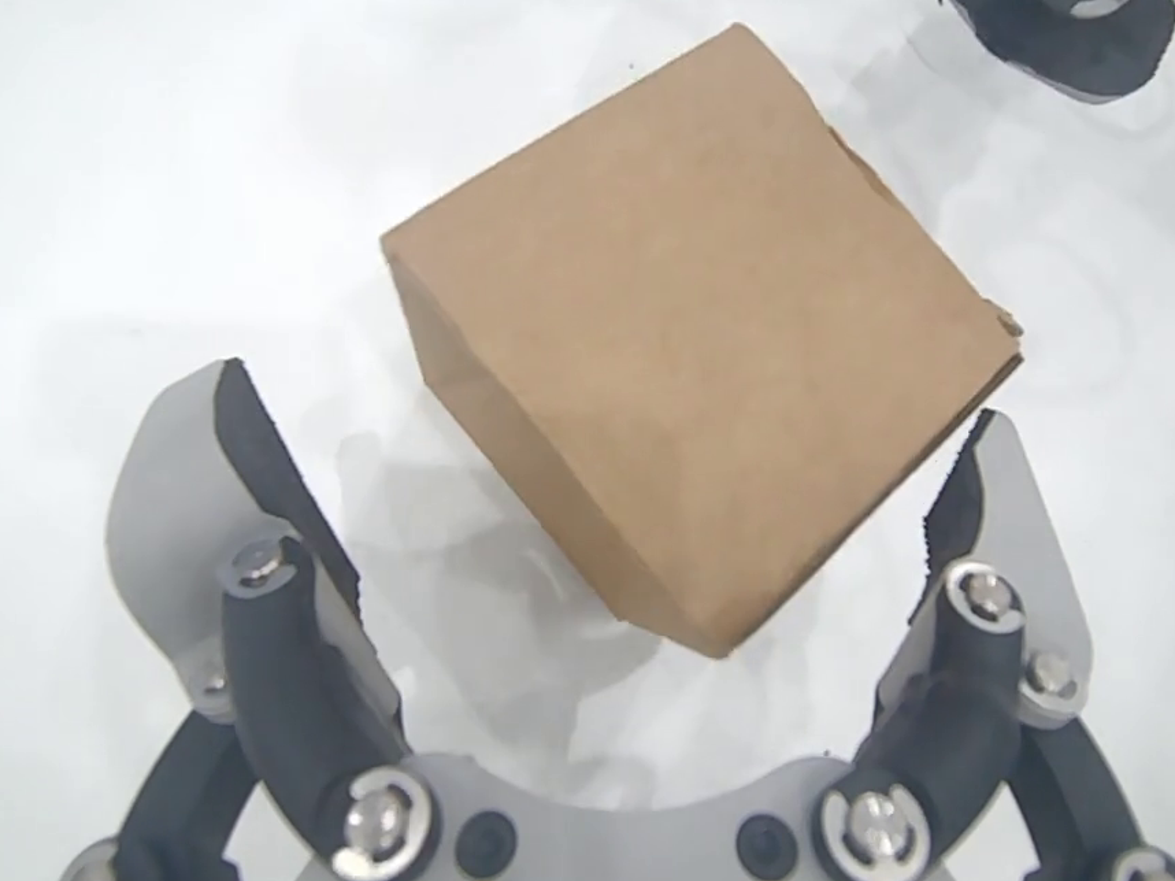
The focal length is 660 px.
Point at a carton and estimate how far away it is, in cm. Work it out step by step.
Location: (700, 348)
Opposite edges: (525, 147), (863, 521)
Size in pixels = sqrt((863 - 525)**2 + (521 - 147)**2) = 504 px
Actual size ~ 8.0 cm
Distance from the camera = focal length * actual size / size in pixels = 660 * 8.0 / 504 = 10.5 cm
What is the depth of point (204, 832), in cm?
7.1
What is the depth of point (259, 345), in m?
0.16
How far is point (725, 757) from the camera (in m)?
0.16
